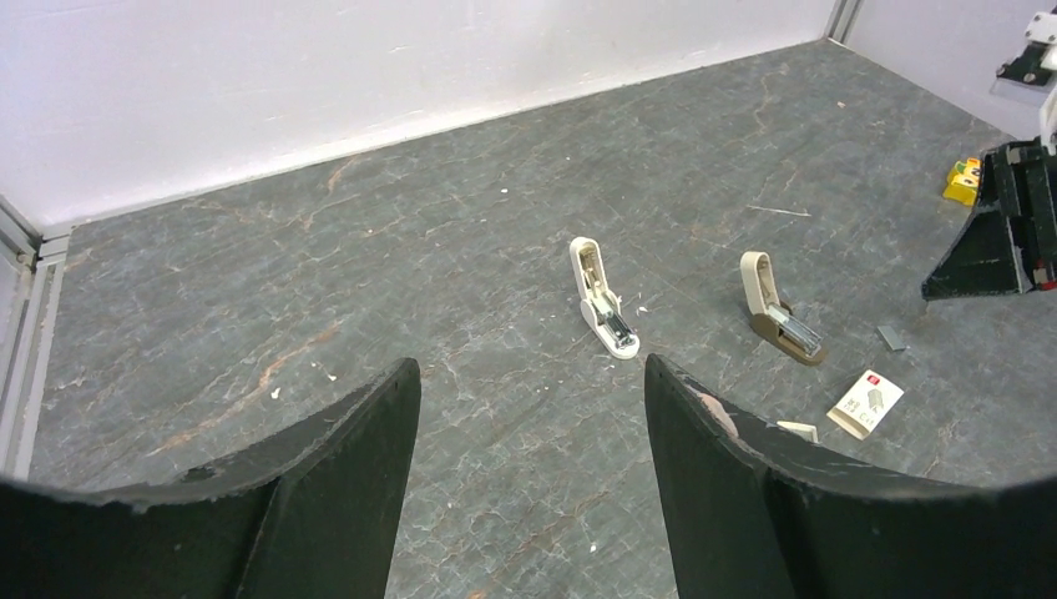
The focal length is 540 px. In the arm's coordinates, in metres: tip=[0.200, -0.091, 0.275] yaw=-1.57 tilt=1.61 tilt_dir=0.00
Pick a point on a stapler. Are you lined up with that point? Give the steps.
Stapler: at (600, 302)
Where the gripper would land, going straight down: below the image
Error right in the image ≈ 0.054 m
Error up in the image ≈ 0.235 m
Image right, in the arm's axes = (cos(yaw), sin(yaw)) = (cos(-1.57), sin(-1.57)) = (0.001, -1.000)
Image up, in the arm's axes = (-sin(yaw), cos(yaw)) = (1.000, 0.001)
Move = error right × image right + error up × image up = 0.054 × (0.001, -1.000) + 0.235 × (1.000, 0.001) = (0.235, -0.054) m
Target = tip + move = (0.200, -0.091) + (0.235, -0.054) = (0.435, -0.145) m
Length of the move = √(0.235² + (-0.054)²) = 0.241 m
Lined up (within 0.02 m)? 0.241 ≥ 0.02, so no
